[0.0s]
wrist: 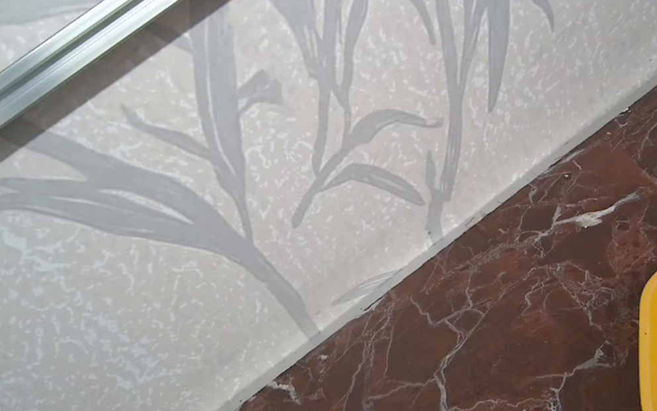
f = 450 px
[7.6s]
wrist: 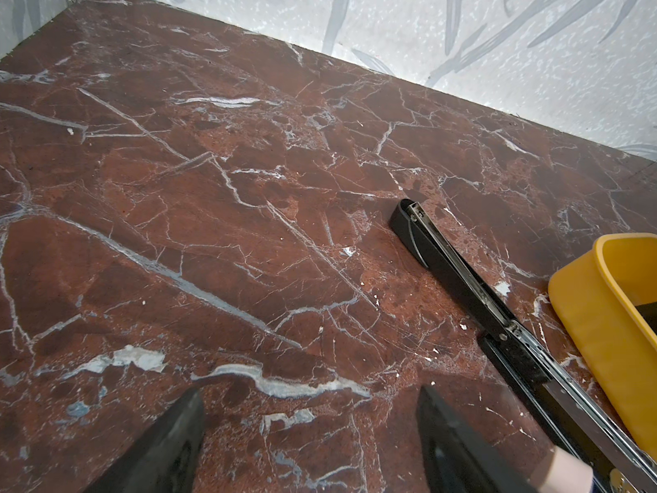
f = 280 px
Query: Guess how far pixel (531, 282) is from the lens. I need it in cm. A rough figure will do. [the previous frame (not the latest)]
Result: Close to 45 cm.
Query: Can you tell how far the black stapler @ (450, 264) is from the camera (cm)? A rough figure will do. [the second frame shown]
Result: The black stapler @ (450, 264) sits about 26 cm away.
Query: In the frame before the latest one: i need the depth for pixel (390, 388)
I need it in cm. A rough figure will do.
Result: Looks like 45 cm.
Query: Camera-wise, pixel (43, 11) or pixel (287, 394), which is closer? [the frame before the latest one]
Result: The closer one is pixel (43, 11).
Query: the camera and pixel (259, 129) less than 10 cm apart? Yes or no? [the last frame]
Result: No
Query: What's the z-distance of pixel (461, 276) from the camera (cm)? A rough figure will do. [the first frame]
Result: I'd say 51 cm.
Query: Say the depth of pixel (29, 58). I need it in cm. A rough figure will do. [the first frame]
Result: 37 cm from the camera.
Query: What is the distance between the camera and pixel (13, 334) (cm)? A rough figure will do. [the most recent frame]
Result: I'd estimate 16 cm.
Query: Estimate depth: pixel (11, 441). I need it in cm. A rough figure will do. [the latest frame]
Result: Estimated at 14 cm.
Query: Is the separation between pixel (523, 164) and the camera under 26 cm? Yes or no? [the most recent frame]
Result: No
